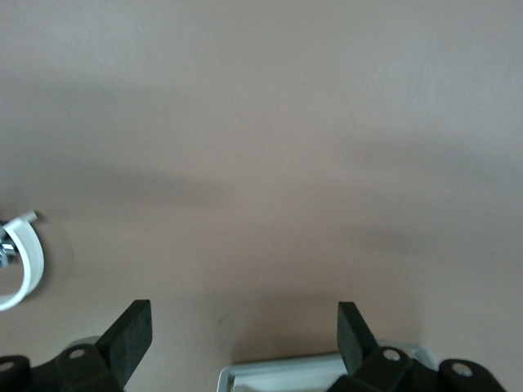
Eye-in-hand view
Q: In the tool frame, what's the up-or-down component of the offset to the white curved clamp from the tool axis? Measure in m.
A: Up: 0.009 m.
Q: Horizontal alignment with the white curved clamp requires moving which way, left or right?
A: Left.
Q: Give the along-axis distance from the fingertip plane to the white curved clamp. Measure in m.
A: 0.211 m.
